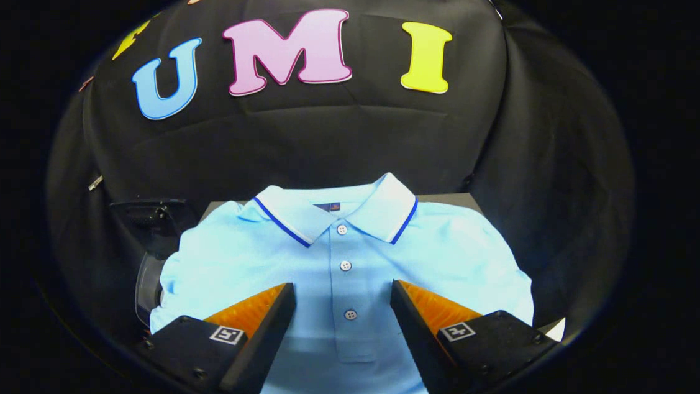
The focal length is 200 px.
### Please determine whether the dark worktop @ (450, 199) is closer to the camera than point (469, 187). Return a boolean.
True

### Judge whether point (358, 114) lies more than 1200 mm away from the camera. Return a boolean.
False

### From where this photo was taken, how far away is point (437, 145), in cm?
63.2 cm.

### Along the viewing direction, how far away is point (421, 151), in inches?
25.4 in.

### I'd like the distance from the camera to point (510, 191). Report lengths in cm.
56.3 cm.

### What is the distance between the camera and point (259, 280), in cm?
14.6 cm.

